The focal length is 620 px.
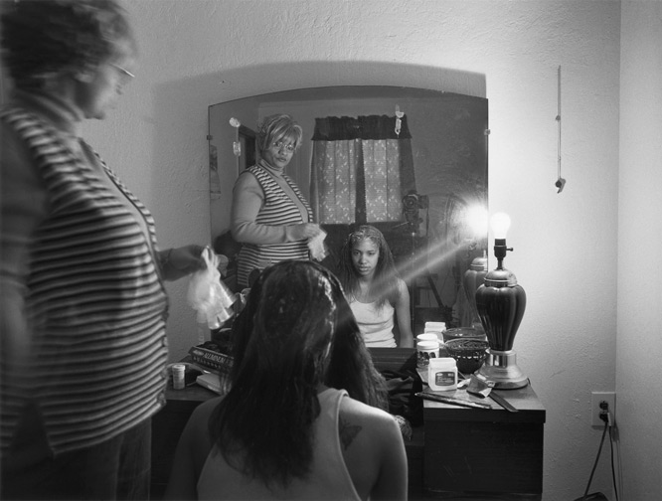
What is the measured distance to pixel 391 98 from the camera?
1.61 metres

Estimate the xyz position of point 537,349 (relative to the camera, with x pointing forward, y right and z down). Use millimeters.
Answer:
(1665, 554, 266)

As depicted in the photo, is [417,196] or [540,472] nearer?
[540,472]

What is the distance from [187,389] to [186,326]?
0.86ft

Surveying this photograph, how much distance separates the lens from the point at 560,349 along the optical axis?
1660 mm

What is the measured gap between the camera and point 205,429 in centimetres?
83

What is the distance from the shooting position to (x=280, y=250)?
1354 mm

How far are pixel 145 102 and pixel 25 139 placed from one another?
0.66 meters

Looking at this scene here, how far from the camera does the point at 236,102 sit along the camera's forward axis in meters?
1.64

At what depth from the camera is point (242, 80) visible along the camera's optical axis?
1652 mm

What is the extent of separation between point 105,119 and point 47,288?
0.29 meters

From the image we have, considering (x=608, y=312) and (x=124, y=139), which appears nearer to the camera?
(x=124, y=139)

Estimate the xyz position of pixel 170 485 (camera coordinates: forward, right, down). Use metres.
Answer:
(0.82, -0.21, 0.31)

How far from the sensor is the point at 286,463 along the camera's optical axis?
78 centimetres

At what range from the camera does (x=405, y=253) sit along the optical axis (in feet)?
5.21

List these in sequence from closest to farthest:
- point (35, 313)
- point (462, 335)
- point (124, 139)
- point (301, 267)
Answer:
point (35, 313) < point (301, 267) < point (124, 139) < point (462, 335)

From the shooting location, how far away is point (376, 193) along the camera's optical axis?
1594 mm

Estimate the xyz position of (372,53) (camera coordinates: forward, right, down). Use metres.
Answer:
(1.61, 0.11, -0.51)

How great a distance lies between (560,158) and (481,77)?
293mm

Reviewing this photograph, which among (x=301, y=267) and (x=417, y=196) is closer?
(x=301, y=267)

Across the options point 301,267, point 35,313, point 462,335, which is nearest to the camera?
point 35,313

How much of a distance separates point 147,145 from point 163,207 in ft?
0.51

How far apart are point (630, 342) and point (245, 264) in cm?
101
